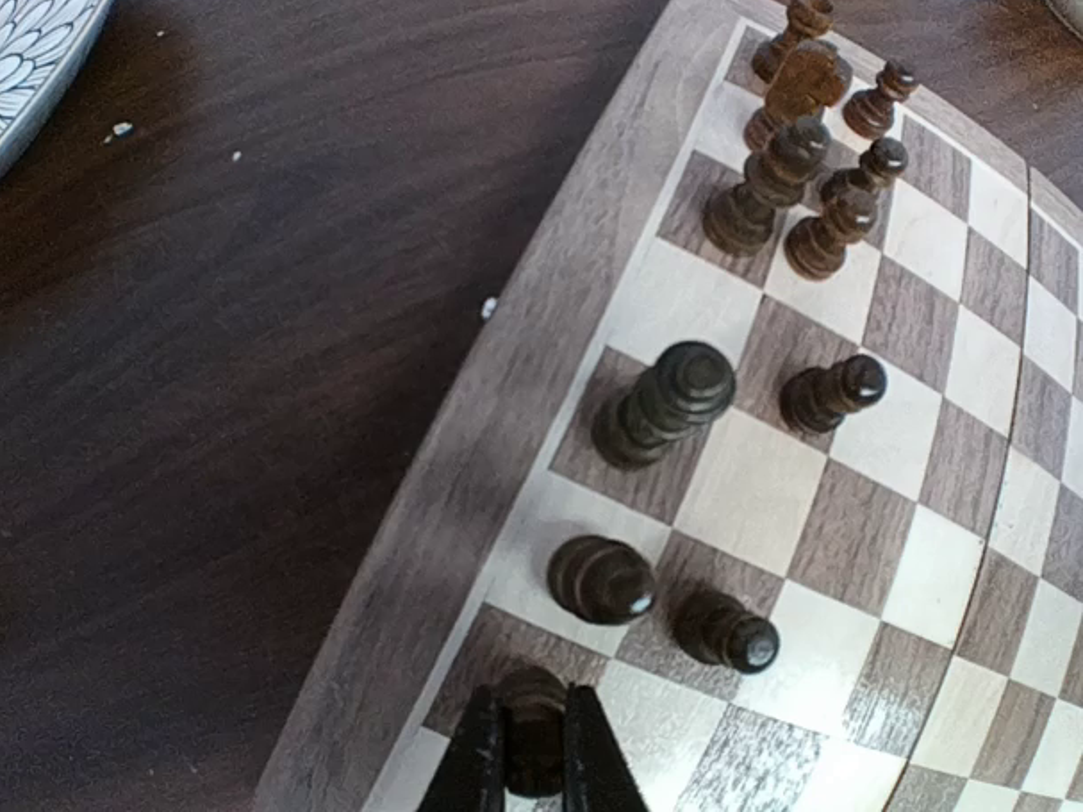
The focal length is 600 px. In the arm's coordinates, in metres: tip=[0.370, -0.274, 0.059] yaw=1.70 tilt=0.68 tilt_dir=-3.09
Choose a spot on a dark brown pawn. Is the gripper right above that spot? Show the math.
Dark brown pawn: pixel (819, 397)
Going straight down, the gripper lands at: (535, 712)
Error right in the picture ≈ 0.061 m
Error up in the picture ≈ 0.060 m
Picture right, in the arm's axes = (cos(yaw), sin(yaw)) = (cos(1.70), sin(1.70)) = (-0.129, 0.992)
Picture up, in the arm's axes = (-sin(yaw), cos(yaw)) = (-0.992, -0.129)
Move = error right × picture right + error up × picture up = 0.061 × (-0.129, 0.992) + 0.060 × (-0.992, -0.129) = (-0.067, 0.053) m
Goal = tip + move = (0.370, -0.274) + (-0.067, 0.053) = (0.303, -0.221) m
Distance to move = √((-0.067)² + 0.053²) = 0.085 m
Lined up (within 0.02 m)? 0.085 ≥ 0.02, so no
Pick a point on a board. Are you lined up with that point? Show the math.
Board: pixel (907, 545)
Going straight down, the gripper lands at: (535, 712)
Error right in the picture ≈ 0.094 m
Error up in the picture ≈ 0.026 m
Picture right, in the arm's axes = (cos(yaw), sin(yaw)) = (cos(1.70), sin(1.70)) = (-0.129, 0.992)
Picture up, in the arm's axes = (-sin(yaw), cos(yaw)) = (-0.992, -0.129)
Move = error right × picture right + error up × picture up = 0.094 × (-0.129, 0.992) + 0.026 × (-0.992, -0.129) = (-0.038, 0.090) m
Goal = tip + move = (0.370, -0.274) + (-0.038, 0.090) = (0.332, -0.184) m
Distance to move = √((-0.038)² + 0.090²) = 0.098 m
Lined up (within 0.02 m)? 0.098 ≥ 0.02, so no
